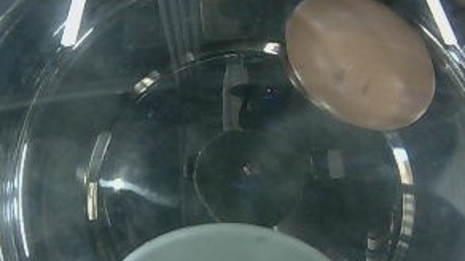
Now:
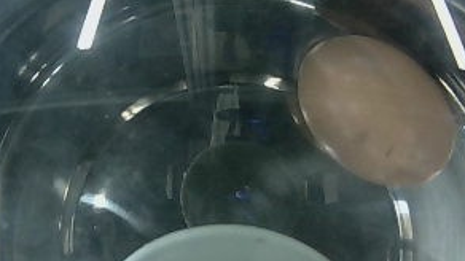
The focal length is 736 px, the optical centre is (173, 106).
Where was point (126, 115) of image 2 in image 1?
[136, 90]
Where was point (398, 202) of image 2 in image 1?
[397, 150]
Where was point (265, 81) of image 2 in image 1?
[264, 47]
